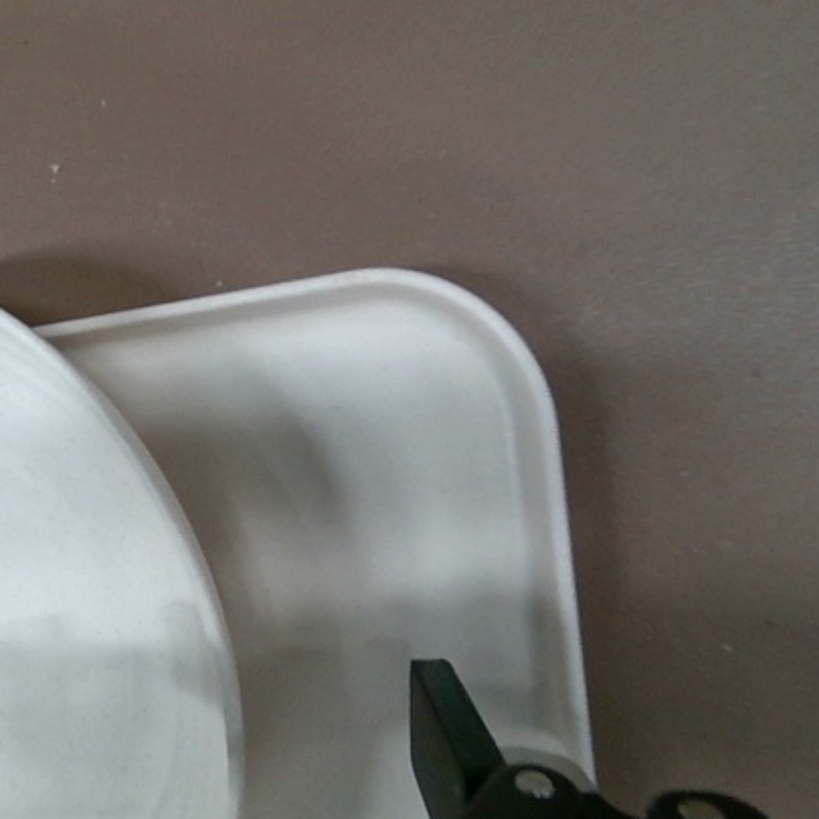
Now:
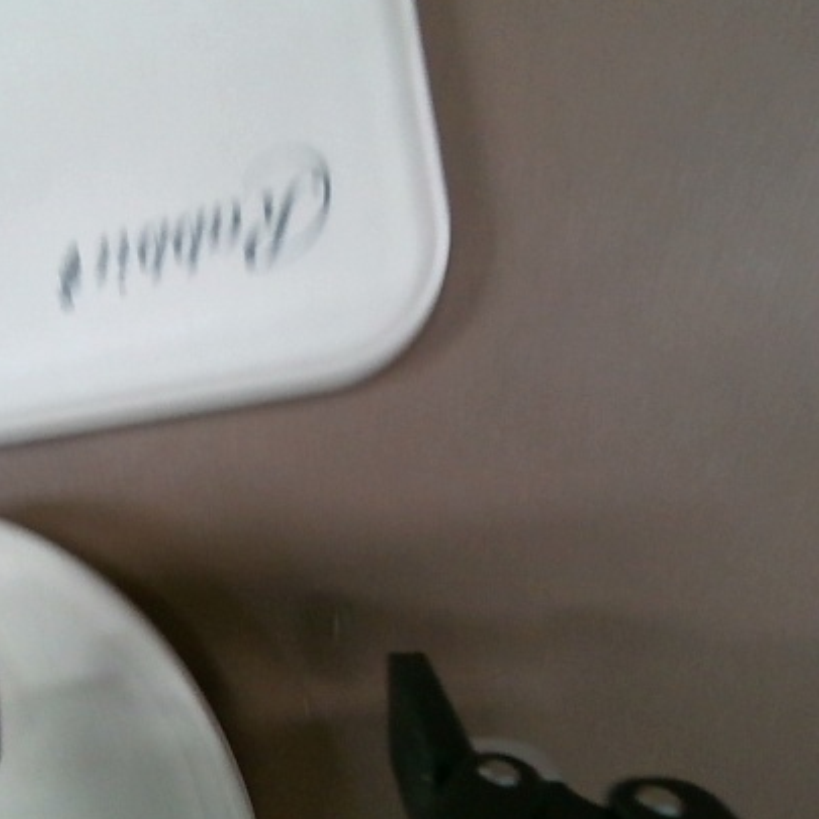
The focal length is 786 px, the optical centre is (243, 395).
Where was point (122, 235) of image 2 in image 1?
out of view
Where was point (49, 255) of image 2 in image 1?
out of view
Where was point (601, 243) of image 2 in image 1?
out of view
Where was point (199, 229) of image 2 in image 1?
out of view
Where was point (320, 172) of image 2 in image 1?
out of view
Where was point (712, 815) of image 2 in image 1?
on the gripper
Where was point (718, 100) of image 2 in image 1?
out of view
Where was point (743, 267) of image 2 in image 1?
out of view
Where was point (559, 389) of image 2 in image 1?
out of view
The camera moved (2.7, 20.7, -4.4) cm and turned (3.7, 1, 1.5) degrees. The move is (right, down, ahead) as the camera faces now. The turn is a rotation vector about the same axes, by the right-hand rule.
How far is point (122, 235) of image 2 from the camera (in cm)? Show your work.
Match in image 1: out of view, so can't triangulate
Depth by eye: about 22.6 cm
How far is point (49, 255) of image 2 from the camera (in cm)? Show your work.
Match in image 1: out of view, so can't triangulate
Depth by eye: about 23.6 cm
